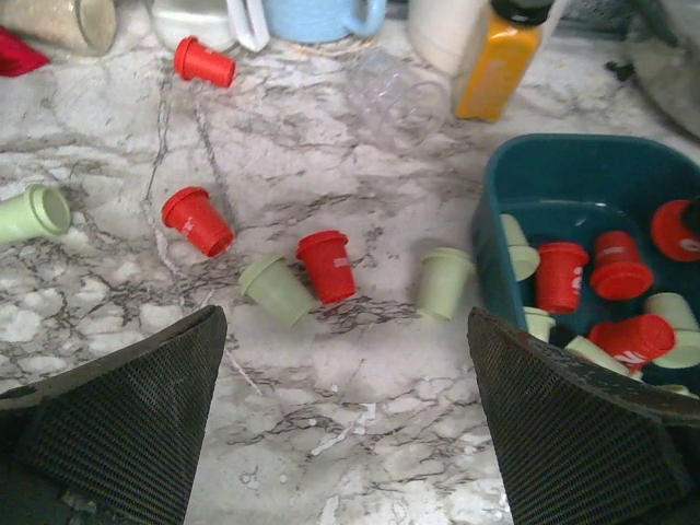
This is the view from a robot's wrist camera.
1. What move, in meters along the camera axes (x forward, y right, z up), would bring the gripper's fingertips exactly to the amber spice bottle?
(0.159, 0.119, 0.178)
